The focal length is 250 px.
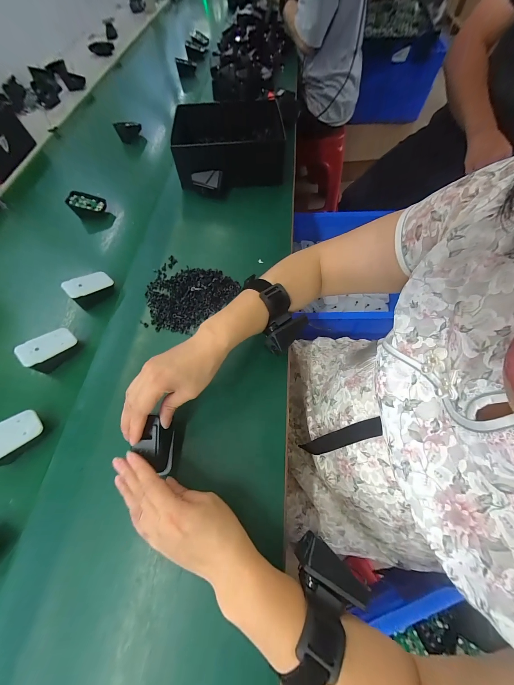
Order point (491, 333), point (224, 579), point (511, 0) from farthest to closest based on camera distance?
point (511, 0) → point (224, 579) → point (491, 333)

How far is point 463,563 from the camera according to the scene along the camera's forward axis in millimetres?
177

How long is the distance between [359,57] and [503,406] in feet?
3.889

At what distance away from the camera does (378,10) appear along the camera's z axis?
92.1 cm

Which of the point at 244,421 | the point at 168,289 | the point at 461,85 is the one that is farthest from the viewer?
the point at 461,85

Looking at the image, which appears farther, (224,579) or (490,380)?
(224,579)

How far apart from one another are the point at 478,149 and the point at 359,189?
29.4 cm

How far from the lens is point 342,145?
1.065 m

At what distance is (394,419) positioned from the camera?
0.248 meters

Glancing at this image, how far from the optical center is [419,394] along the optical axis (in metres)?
0.236

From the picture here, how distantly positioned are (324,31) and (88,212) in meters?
0.890

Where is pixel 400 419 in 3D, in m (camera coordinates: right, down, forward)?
(0.141, 0.076, 0.243)

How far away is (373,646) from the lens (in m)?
0.209

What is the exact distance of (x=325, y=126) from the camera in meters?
0.953

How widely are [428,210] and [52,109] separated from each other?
98.7 centimetres

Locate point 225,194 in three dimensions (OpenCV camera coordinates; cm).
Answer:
(-7.0, -33.1, 55.2)

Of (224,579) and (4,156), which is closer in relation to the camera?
(224,579)

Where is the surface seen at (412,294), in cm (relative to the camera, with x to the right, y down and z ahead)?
(14.7, -4.6, 23.4)

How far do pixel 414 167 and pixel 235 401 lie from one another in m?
0.907

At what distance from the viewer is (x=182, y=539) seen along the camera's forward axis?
0.222 metres

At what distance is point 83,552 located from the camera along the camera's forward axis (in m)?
0.273

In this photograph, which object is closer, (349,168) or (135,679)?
(135,679)

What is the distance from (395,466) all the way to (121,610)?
1.026 ft
